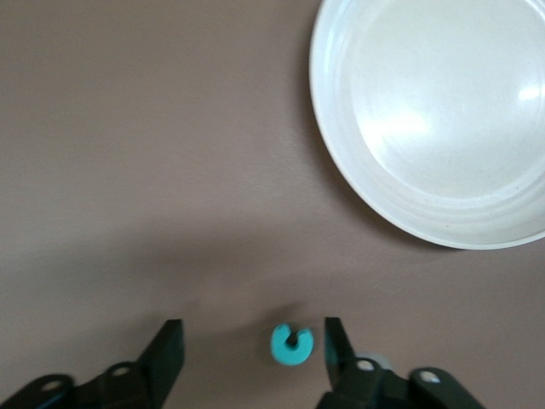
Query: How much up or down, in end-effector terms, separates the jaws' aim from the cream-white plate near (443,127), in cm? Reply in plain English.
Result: Just 11.0 centimeters up.
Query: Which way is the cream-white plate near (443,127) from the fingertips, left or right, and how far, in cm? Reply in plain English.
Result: Around 11.8 centimeters right.
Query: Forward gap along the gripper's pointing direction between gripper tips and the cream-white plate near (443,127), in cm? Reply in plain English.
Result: Still 5.7 centimeters.
